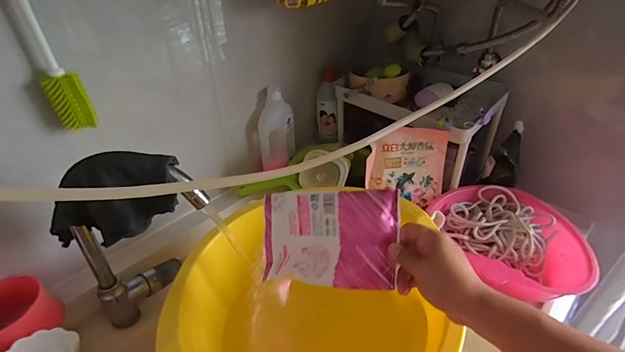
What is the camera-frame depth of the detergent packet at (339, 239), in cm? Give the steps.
Edges: (264, 238), (398, 238)
Actual span across the line of sight ≈ 16.6 cm
Apparent span = 398 − 264 = 134 px
Focal length ≈ 350 px
Distance from the camera = focal length × actual span ÷ apparent span = 350 × 16.6 ÷ 134 = 43.4 cm
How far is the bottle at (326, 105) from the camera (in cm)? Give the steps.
Edges: (327, 70), (326, 141)
Actual span across the line of sight ≈ 18.0 cm
Apparent span = √((327 − 326)² + (141 − 70)²) = 71 px
Distance from the camera = focal length × actual span ÷ apparent span = 350 × 18.0 ÷ 71 = 88.7 cm
